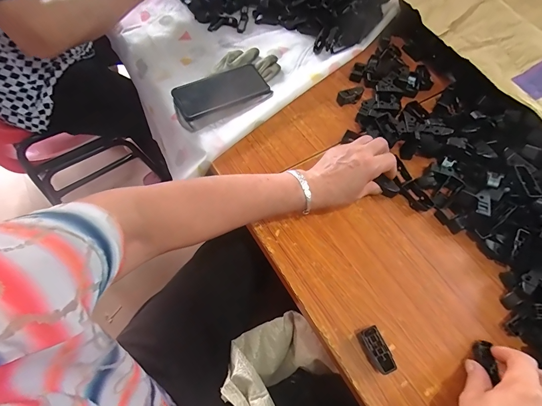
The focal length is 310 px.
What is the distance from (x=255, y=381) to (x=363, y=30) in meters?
0.670

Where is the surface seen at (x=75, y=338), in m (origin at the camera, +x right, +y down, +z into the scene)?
(-0.144, 0.100, 0.227)

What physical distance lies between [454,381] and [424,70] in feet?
1.702

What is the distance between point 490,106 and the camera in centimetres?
50.4

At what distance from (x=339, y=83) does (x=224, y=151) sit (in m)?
0.267

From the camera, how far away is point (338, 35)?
0.625 m

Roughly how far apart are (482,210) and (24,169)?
99.3cm

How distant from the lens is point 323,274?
1.344 ft

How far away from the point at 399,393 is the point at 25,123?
864 mm

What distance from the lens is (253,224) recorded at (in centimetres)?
43.7

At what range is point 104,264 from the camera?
0.831ft

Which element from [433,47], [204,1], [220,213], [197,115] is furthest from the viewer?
[204,1]

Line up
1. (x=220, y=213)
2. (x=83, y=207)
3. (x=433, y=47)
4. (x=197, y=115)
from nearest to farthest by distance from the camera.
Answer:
(x=83, y=207) → (x=220, y=213) → (x=197, y=115) → (x=433, y=47)

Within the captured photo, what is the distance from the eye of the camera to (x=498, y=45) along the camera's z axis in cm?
50.0

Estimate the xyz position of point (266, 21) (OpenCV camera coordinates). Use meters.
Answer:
(-0.009, -0.393, 0.667)

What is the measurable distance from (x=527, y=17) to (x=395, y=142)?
0.289 meters

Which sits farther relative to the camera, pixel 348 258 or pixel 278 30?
pixel 278 30

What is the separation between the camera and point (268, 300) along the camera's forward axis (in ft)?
1.939

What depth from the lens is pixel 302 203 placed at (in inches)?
15.25

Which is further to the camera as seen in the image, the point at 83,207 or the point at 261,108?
the point at 261,108

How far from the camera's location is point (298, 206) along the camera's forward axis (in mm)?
385

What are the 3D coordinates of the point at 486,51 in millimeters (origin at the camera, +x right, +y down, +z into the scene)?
(353, -249, 506)

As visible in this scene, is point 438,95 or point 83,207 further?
point 438,95
